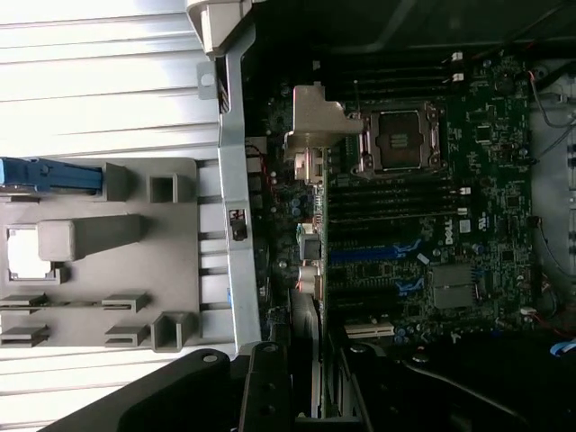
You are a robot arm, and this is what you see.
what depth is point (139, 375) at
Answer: Approx. 39.9 cm.
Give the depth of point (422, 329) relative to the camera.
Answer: Approx. 38.3 cm.
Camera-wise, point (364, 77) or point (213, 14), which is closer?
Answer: Point (213, 14).
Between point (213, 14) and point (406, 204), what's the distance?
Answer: Approx. 25.6 cm.
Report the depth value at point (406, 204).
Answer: Approx. 37.3 cm.
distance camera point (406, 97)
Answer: Approx. 36.7 cm.
